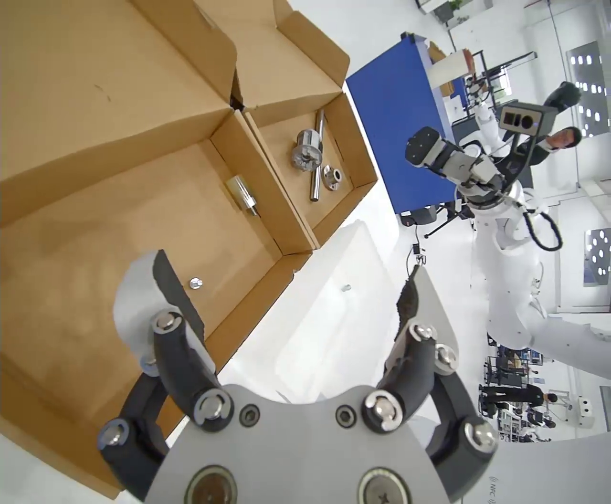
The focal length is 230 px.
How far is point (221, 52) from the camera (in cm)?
23.3
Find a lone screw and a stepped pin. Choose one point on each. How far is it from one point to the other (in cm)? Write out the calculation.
Lone screw: at (346, 288), depth ≈ 50.3 cm
Stepped pin: at (243, 194), depth ≈ 31.5 cm
Offset across the image ≈ 24.1 cm
Depth offset = 50.3 − 31.5 = 18.8 cm
Total distance = √(offset across the image² + depth offset²) = √(24.1² + 18.8²) = 30.6 cm
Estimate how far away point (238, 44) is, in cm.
34.5
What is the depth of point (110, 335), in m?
0.205
